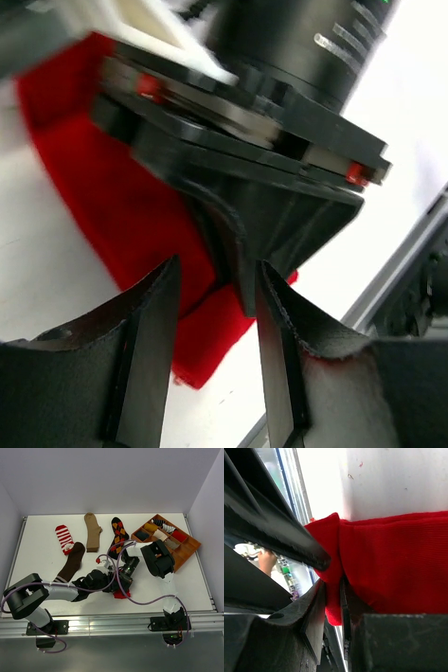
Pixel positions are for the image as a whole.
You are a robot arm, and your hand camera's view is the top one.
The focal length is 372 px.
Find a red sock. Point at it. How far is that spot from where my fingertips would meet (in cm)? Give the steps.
Where the fingertips would meet: at (216, 267), depth ~ 14.9 cm
Red sock: at (120, 212), depth ~ 16.8 cm
Ahead = object depth - fingertip depth = 16.8 - 14.9 = 1.9 cm
Right of the fingertips ~ -4.5 cm
Down from the fingertips ~ -2.3 cm
Total distance = sqrt(ahead**2 + right**2 + down**2) = sqrt(1.9**2 + (-4.5)**2 + (-2.3)**2) = 5.4 cm
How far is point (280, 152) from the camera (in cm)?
12.2
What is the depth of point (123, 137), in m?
0.122
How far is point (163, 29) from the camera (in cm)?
8.3
